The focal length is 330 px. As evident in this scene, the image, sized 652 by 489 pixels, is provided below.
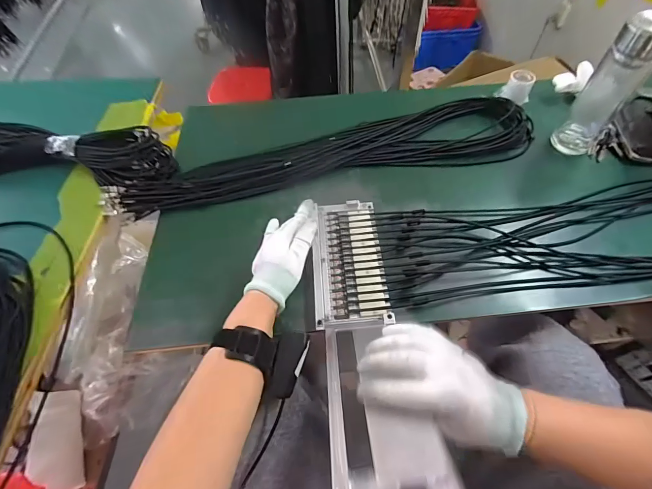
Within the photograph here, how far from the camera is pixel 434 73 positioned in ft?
5.454

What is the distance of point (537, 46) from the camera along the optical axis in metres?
1.484

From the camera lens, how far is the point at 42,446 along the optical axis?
623 mm

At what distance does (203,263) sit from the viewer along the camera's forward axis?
58.2cm

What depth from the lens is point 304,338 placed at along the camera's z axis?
376 mm

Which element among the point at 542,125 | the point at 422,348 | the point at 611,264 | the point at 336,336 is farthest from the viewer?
the point at 542,125

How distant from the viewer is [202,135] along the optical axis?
612 mm

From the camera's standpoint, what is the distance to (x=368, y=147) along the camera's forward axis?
1.947ft

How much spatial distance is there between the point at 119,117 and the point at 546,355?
0.810 meters

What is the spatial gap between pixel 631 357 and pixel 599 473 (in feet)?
3.659

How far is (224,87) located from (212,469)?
1.328 meters

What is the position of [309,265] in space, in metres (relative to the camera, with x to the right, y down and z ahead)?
(-0.023, 0.029, 0.461)

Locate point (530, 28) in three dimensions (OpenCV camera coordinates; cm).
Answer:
(97.3, -102.9, 150.9)

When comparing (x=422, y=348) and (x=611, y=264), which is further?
(x=611, y=264)

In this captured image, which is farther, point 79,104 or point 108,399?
point 79,104

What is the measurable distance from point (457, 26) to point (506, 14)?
26.8cm

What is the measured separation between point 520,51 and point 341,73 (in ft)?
4.027

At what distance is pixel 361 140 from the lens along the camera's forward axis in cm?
59.8

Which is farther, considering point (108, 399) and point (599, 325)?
point (599, 325)

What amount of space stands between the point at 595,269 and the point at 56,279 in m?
0.740

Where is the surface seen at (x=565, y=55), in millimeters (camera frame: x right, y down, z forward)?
(1050, -831, 1387)

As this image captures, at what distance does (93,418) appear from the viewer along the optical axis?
0.669 meters

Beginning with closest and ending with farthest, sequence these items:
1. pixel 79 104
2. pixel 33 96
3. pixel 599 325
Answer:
pixel 599 325, pixel 33 96, pixel 79 104
